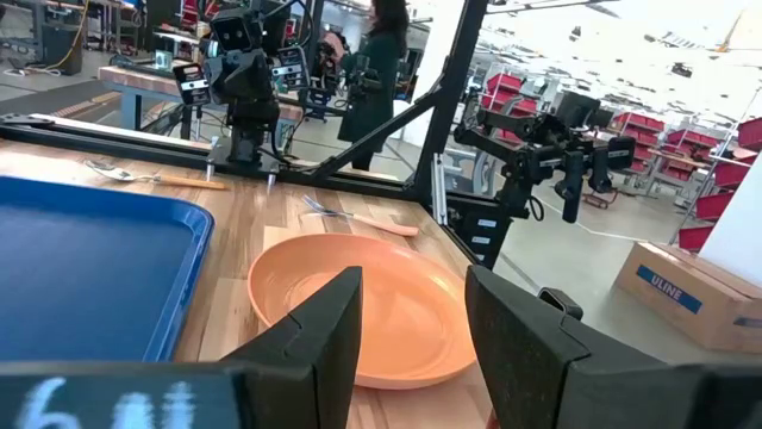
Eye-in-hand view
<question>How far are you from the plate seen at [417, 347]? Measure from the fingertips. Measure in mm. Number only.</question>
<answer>295</answer>
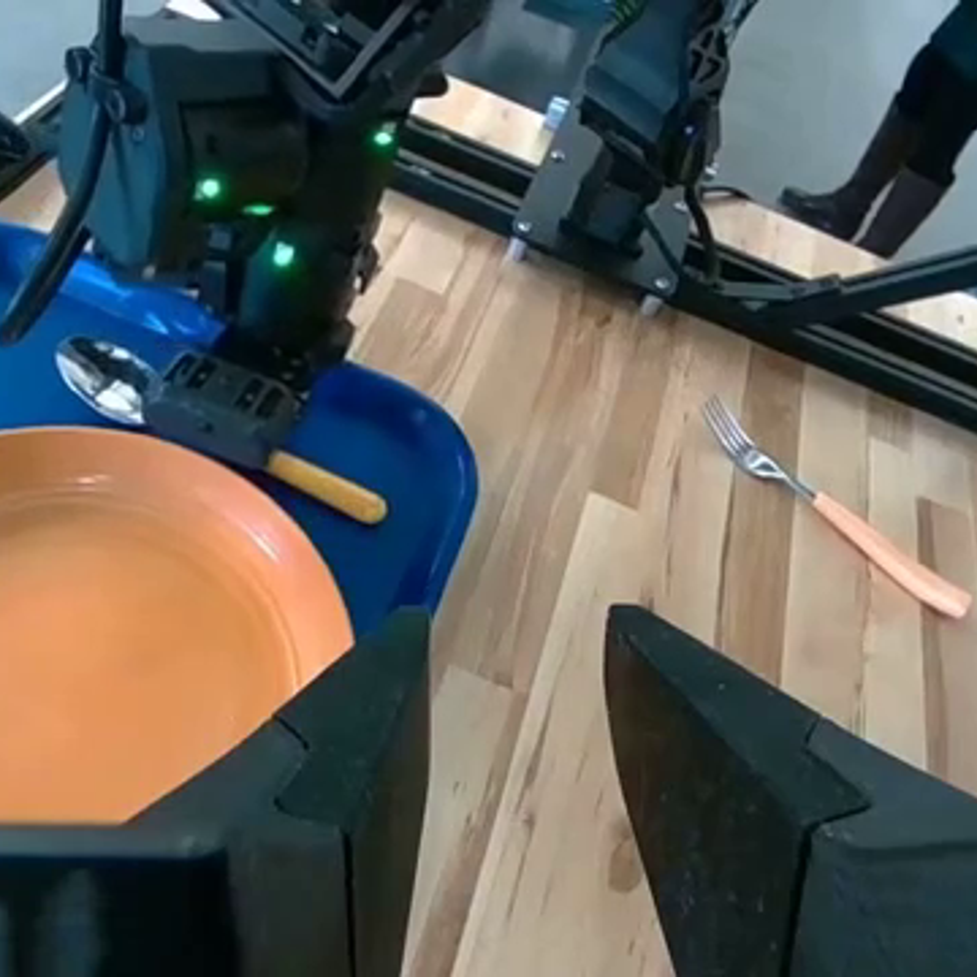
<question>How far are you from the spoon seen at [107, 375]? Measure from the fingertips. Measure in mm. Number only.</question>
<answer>420</answer>
